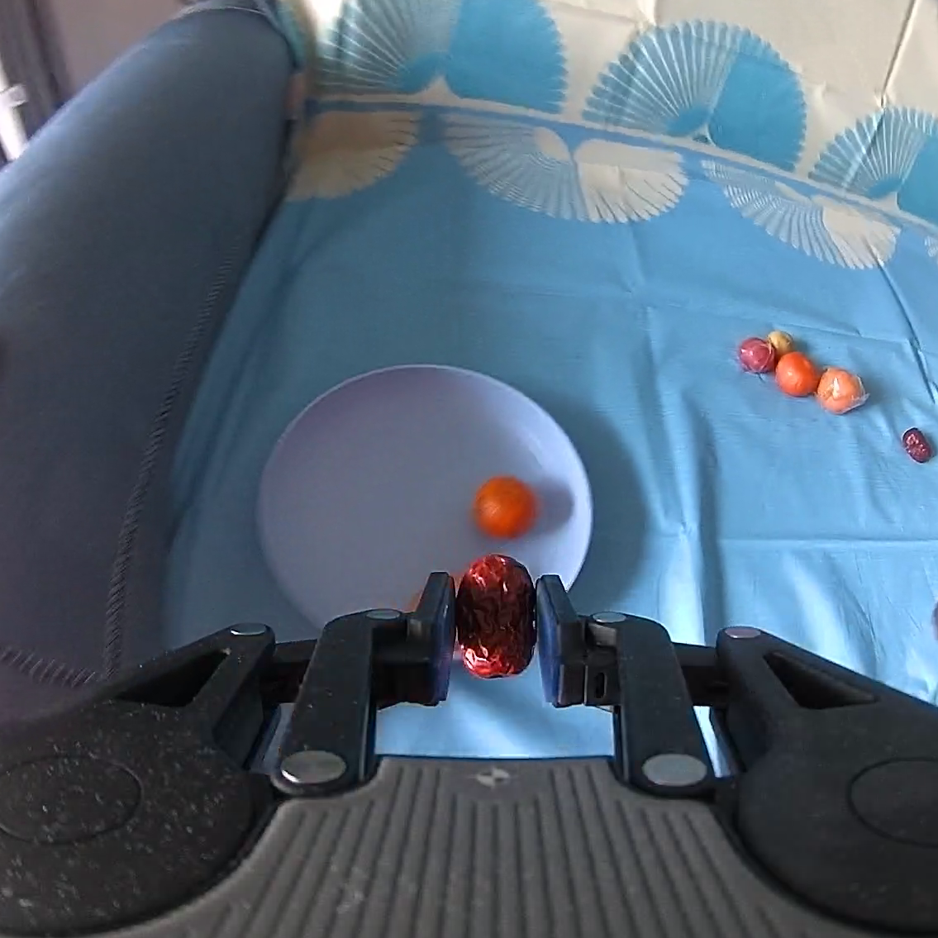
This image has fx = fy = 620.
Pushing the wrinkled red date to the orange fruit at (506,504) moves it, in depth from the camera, farther
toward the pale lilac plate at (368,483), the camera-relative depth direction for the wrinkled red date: farther
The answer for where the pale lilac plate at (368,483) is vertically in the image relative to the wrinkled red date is up.
